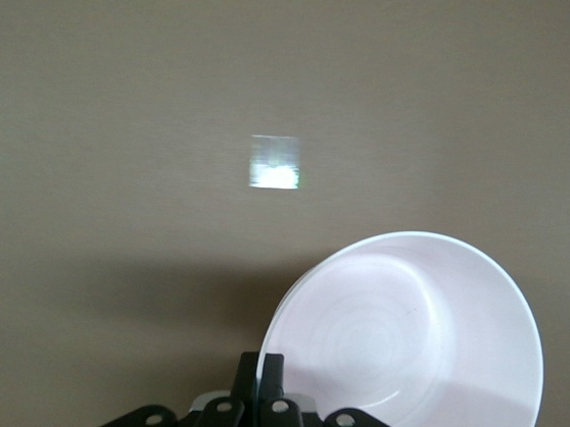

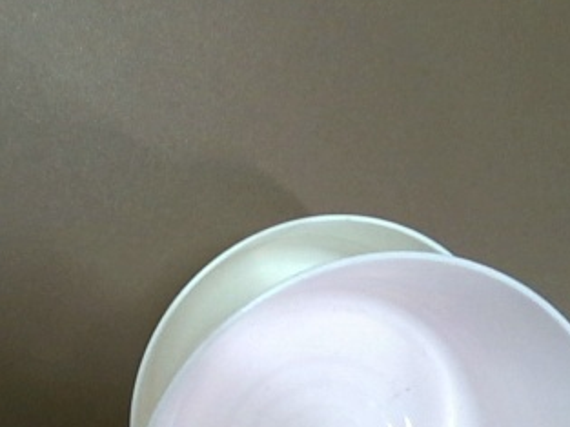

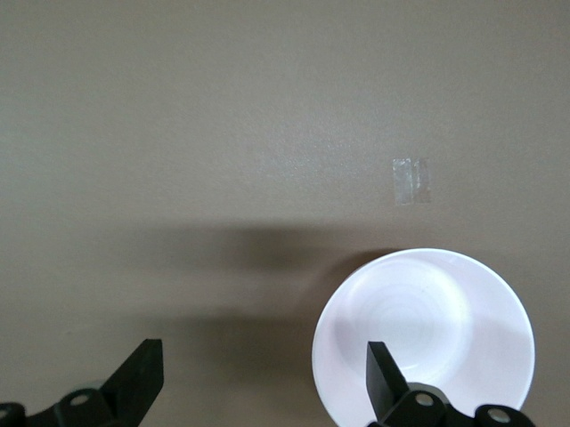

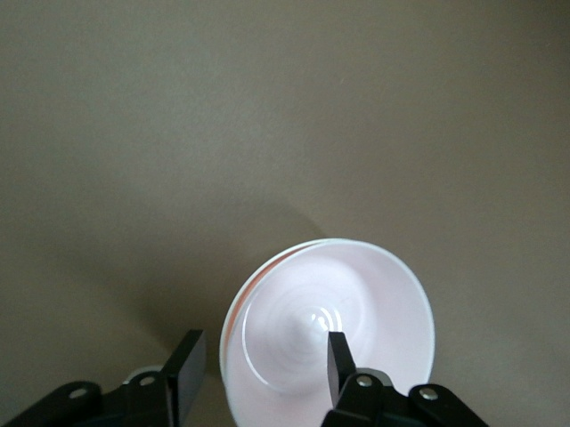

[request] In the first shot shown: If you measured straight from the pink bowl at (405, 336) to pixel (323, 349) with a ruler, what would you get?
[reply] 4.1 cm
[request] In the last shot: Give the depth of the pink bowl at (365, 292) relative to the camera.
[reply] 21.1 cm
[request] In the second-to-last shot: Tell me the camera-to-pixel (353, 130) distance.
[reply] 21.7 cm
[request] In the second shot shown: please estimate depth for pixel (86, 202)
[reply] 21.8 cm
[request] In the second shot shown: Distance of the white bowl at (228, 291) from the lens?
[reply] 22.0 cm
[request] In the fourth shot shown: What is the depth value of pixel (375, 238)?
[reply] 23.2 cm
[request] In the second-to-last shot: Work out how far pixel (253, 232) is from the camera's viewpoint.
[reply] 22.5 cm
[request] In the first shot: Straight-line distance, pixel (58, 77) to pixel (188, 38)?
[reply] 7.2 cm
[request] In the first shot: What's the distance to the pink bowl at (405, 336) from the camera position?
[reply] 19.3 cm
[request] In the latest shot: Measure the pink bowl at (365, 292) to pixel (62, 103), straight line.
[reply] 20.9 cm
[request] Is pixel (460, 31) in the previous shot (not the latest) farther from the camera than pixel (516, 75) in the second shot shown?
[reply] No
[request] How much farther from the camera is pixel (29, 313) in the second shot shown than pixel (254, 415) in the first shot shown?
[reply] 9.1 cm
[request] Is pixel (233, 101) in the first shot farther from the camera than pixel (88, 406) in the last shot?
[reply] Yes
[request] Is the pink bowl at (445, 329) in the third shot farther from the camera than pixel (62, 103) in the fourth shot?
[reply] Yes
